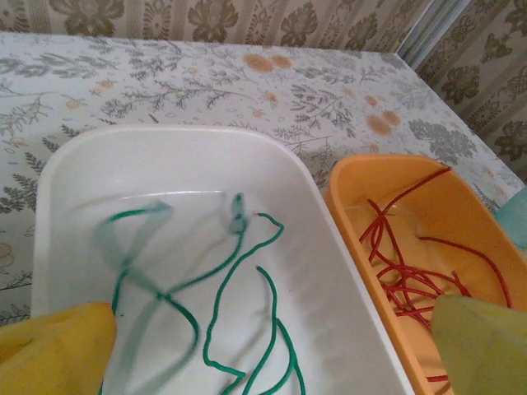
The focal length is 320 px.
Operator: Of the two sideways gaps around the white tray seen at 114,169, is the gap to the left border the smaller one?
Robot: yes
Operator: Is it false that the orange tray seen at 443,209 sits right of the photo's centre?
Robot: no
